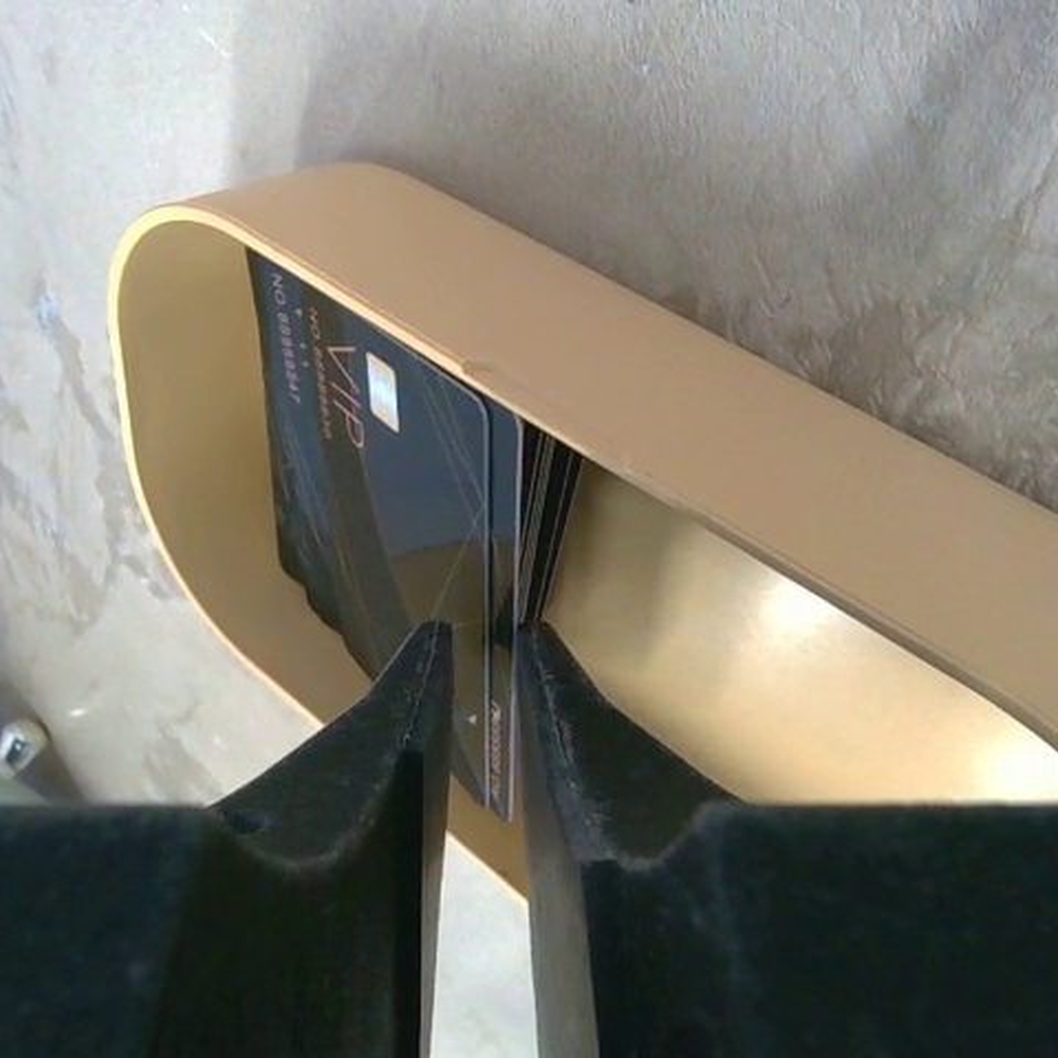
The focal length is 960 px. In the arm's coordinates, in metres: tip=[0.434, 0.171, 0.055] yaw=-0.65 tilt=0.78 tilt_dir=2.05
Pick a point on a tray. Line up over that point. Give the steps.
Tray: pixel (865, 497)
Going straight down, the gripper lands at: (566, 582)
Error right in the image ≈ 0.046 m
Error up in the image ≈ 0.037 m
Image right, in the arm's axes = (cos(yaw), sin(yaw)) = (cos(-0.65), sin(-0.65)) = (0.796, -0.605)
Image up, in the arm's axes = (-sin(yaw), cos(yaw)) = (0.605, 0.796)
Move = error right · image right + error up · image up = 0.046 · (0.796, -0.605) + 0.037 · (0.605, 0.796) = (0.059, 0.002) m
Goal = tip + move = (0.434, 0.171) + (0.059, 0.002) = (0.493, 0.173) m
Distance to move = √(0.059² + 0.002²) = 0.059 m
Lined up to begin with (within 0.02 m)? 0.059 ≥ 0.02, so no
